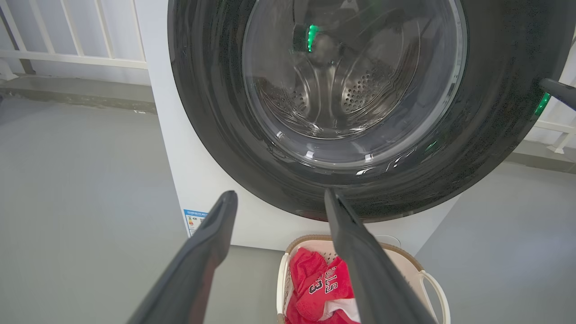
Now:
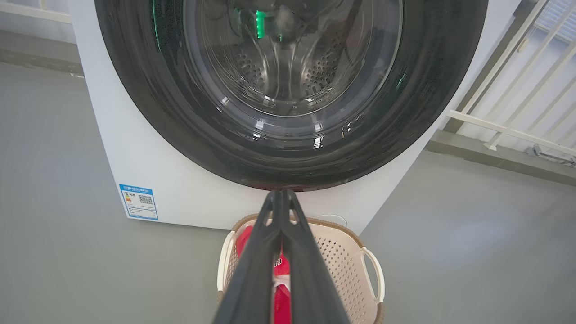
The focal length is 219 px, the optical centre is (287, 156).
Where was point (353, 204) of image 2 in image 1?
[406, 224]
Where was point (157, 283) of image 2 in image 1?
[218, 302]
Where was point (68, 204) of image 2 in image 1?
[139, 227]
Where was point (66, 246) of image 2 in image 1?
[139, 266]
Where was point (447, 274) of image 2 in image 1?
[518, 299]
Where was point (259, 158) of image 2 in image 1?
[310, 182]
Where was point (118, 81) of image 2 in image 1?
[186, 122]
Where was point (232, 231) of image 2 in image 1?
[286, 253]
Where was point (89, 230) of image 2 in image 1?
[158, 251]
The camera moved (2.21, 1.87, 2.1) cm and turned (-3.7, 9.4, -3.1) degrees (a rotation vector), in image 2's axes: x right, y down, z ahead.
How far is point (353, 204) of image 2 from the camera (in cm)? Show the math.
Match in image 1: (406, 224)
Lens distortion: small
Without the rotation = (406, 224) rotated by (3.7, -9.4, 3.1) degrees = (358, 210)
Shift in y = 210 - 204 = 6 px, too small to triangulate
Depth by eye ≈ 49.0 cm
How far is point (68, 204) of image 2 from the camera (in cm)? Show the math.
Match in image 1: (139, 227)
Lens distortion: too large to triangulate
Depth by eye ≈ 49.2 cm
